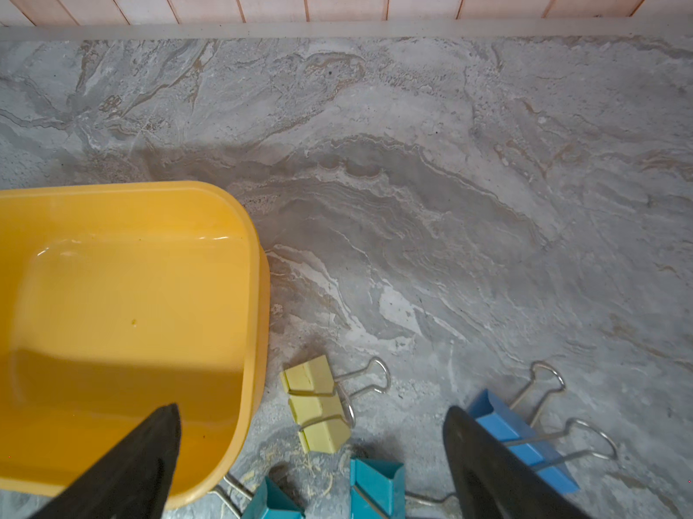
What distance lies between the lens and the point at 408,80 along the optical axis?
0.828 ft

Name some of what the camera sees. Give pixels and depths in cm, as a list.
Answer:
- blue clip (514, 435): 17.7 cm

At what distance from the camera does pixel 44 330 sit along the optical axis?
0.713 feet

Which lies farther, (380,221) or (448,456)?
(380,221)

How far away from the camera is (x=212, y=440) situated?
0.191 meters

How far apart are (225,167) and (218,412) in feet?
0.607

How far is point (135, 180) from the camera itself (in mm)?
243

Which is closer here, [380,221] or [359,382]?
[359,382]

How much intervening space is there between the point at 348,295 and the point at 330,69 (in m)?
0.188

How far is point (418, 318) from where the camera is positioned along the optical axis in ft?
0.704

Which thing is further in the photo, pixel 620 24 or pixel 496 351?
pixel 620 24

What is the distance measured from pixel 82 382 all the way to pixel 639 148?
0.452m

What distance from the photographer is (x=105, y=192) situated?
16.9 cm

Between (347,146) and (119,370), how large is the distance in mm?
250

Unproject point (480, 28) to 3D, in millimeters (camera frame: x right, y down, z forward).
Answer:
(112, -183, 261)

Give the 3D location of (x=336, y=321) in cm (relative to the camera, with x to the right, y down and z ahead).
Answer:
(-0.9, 4.2, 21.6)

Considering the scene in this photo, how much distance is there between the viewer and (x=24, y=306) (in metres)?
0.216

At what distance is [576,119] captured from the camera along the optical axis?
24.0 centimetres
